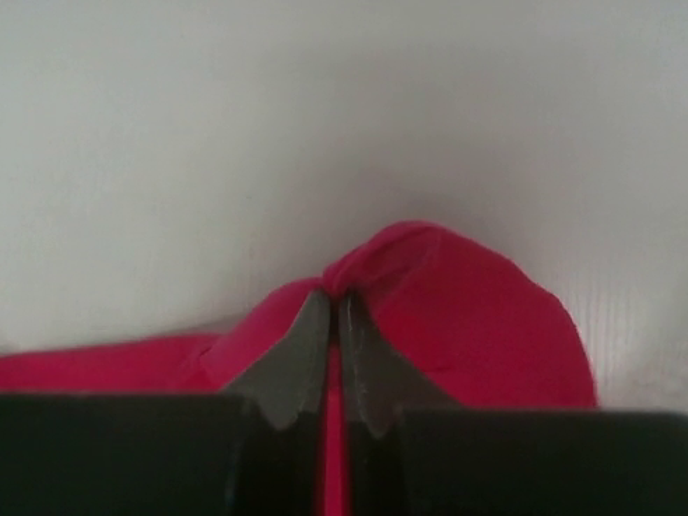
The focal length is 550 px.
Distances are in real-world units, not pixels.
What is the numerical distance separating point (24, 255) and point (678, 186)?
1.374 ft

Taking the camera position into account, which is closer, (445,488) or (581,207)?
(445,488)

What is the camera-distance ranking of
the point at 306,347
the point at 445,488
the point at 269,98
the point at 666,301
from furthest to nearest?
1. the point at 269,98
2. the point at 666,301
3. the point at 306,347
4. the point at 445,488

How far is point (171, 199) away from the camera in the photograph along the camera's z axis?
14.05 inches

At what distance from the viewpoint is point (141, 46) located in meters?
0.361

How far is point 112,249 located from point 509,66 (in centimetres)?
27.8

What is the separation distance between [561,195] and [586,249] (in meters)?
0.033

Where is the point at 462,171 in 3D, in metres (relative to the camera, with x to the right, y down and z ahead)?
(0.068, -0.050, 0.314)

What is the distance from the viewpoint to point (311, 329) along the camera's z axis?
11.2 centimetres

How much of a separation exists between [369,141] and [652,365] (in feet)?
0.652

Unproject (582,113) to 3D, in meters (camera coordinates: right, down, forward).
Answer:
(0.131, -0.079, 0.299)

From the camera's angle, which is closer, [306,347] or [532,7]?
[306,347]

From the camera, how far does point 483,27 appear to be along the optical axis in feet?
1.018

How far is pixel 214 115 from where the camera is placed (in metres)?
0.349

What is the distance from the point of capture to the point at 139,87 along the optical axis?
362 millimetres

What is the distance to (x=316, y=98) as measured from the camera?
33.3 cm

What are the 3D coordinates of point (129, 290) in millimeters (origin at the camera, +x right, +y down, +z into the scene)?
(-144, 22, 365)

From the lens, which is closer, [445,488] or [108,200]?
[445,488]

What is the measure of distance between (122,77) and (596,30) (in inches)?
11.71

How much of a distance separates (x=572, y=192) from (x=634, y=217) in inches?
1.35

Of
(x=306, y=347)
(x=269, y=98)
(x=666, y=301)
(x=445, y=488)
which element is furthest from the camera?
(x=269, y=98)

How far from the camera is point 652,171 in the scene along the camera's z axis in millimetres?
291

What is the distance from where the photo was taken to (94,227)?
37.1 cm
